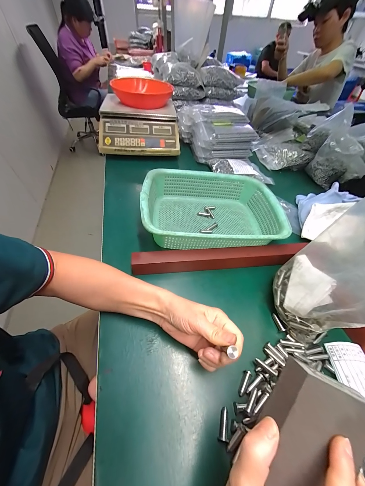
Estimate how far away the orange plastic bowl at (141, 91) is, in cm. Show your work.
Endpoints: (110, 85), (173, 90)
Real size ≈ 24.0 cm
Apparent size = √((173 - 110)² + (90 - 85)²) = 63 px
Focal length ≈ 180 px
Depth = focal length · real size / apparent size = 180 · 24.0 / 63 = 68.6 cm
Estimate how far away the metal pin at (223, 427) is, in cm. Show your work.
Endpoints: (223, 406), (223, 443)
Real size ≈ 4.3 cm
Apparent size = 443 - 406 = 37 px
Depth = focal length · real size / apparent size = 180 · 4.3 / 37 = 20.9 cm
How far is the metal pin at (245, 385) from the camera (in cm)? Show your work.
Endpoints: (248, 370), (240, 397)
Real size ≈ 3.8 cm
Apparent size = √((248 - 240)² + (397 - 370)²) = 28 px
Depth = focal length · real size / apparent size = 180 · 3.8 / 28 = 24.4 cm
